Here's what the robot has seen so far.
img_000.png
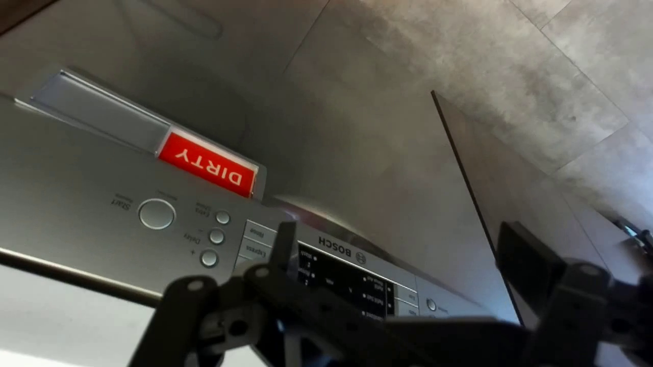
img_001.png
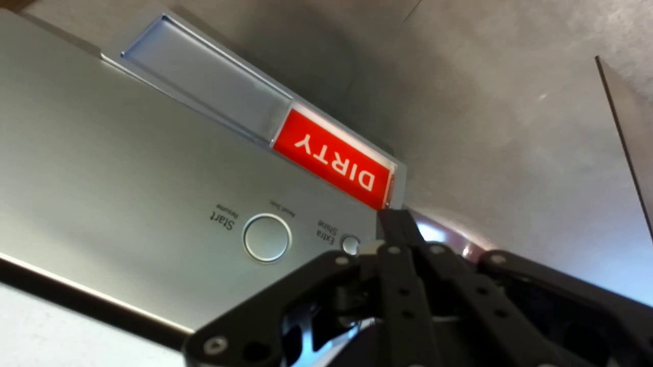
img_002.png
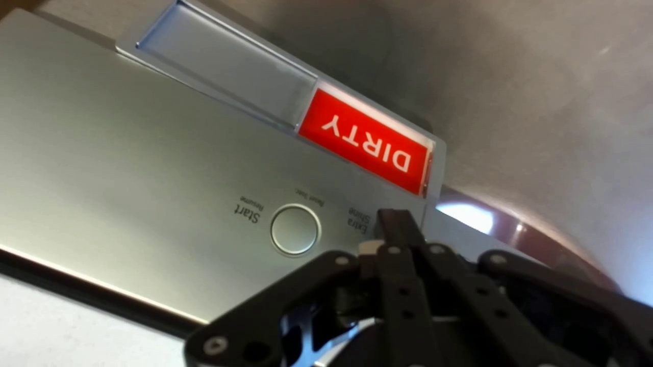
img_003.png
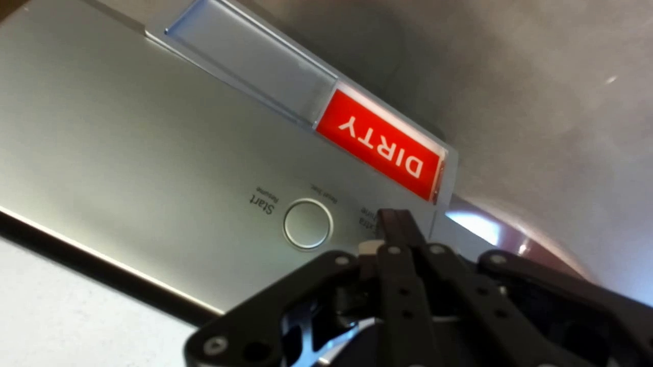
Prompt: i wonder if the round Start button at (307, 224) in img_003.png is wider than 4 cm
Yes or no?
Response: No.

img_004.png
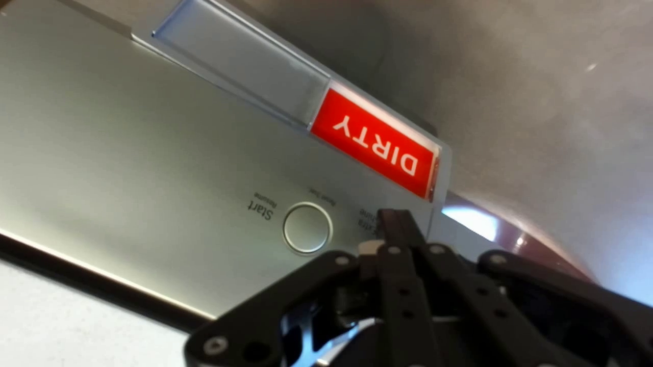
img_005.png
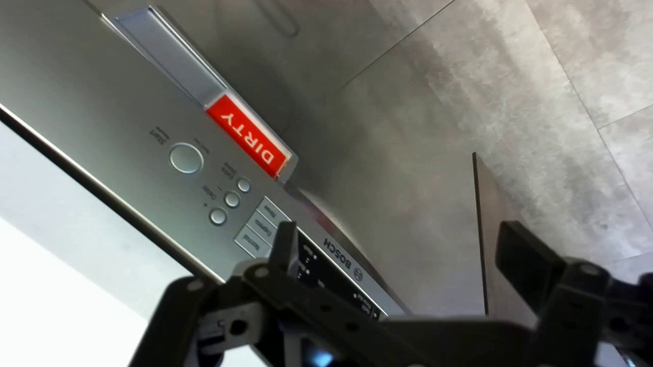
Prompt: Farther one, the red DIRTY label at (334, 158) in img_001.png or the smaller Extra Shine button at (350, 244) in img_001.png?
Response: Looks like the red DIRTY label.

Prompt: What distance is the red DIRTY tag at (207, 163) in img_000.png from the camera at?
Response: 30.8 cm.

